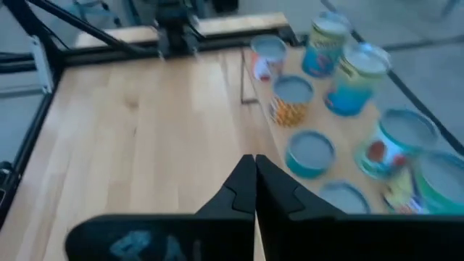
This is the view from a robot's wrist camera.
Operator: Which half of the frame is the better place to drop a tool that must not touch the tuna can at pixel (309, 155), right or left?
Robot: Left.
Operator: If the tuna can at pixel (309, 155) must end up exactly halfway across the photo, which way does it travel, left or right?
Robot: Left.
